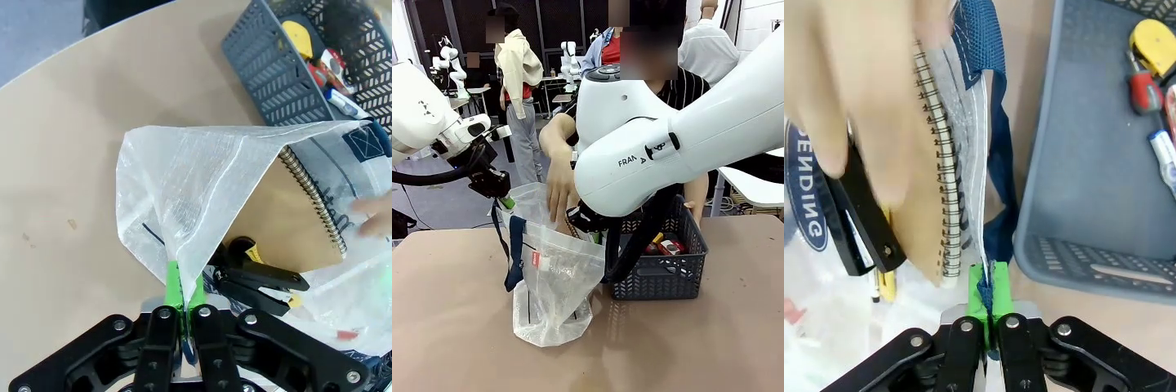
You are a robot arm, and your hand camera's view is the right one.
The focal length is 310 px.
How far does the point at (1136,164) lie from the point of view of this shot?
35.1 cm, roughly.
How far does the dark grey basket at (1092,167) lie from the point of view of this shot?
34.9 cm, roughly.
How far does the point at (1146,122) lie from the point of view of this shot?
35.0 cm, roughly.
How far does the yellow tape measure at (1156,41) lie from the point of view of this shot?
31.3 cm, roughly.
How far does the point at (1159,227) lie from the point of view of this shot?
35.5 cm, roughly.
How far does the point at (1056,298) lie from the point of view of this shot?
35.4 cm, roughly.
